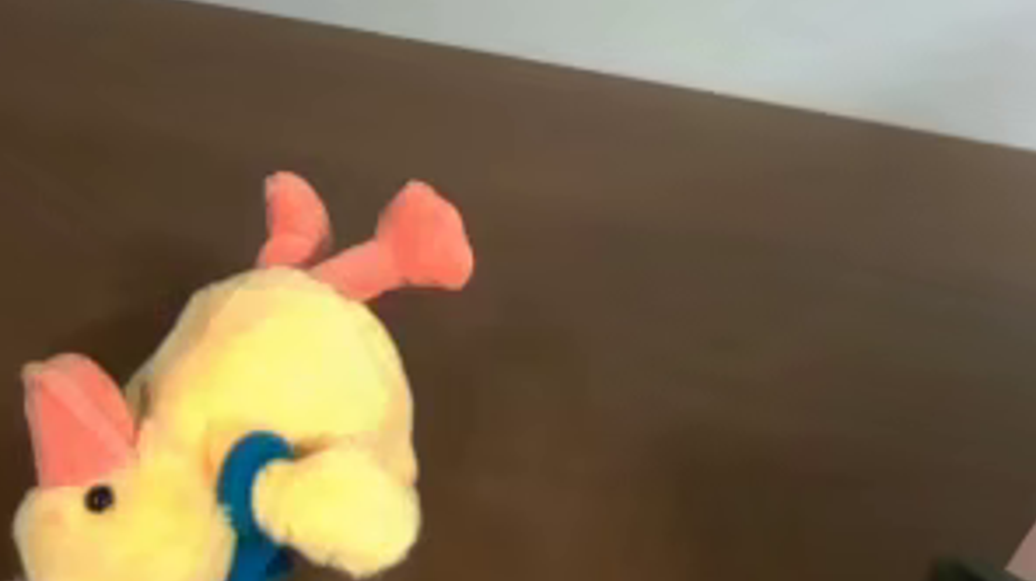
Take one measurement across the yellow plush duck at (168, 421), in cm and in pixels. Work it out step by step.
Physical span ≈ 9.8 cm
Opposite edges: (26, 406), (415, 449)
Span in pixels = √((415 − 26)² + (449 − 406)²) = 391 px
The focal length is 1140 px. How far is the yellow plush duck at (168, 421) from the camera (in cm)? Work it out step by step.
Distance from the camera = focal length × physical span / span in pixels = 1140 × 9.8 / 391 = 28.6 cm
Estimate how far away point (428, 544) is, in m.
0.317
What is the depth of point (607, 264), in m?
0.456
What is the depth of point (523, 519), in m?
0.330
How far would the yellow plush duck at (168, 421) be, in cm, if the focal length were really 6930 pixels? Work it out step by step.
Distance from the camera = focal length × physical span / span in pixels = 6930 × 9.8 / 391 = 173.7 cm
